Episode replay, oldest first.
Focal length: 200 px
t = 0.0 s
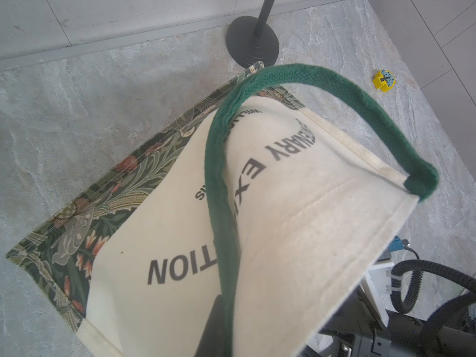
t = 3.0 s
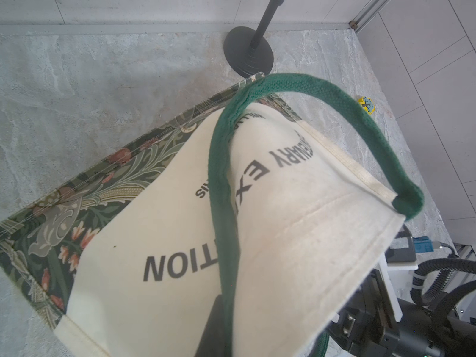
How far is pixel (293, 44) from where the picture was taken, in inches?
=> 20.5
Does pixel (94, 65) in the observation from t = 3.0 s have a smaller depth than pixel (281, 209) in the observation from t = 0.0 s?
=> No.
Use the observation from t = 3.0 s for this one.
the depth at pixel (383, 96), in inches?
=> 25.0
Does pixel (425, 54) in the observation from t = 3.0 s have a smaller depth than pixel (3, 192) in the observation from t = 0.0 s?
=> No.
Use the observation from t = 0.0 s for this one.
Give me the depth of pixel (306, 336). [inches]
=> 2.3
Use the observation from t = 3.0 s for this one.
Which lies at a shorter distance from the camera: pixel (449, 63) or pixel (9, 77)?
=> pixel (9, 77)
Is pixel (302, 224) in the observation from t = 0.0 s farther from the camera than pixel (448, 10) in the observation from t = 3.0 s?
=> No.
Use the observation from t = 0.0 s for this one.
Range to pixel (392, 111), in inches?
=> 20.1
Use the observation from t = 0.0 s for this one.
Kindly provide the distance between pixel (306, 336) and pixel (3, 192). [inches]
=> 14.8
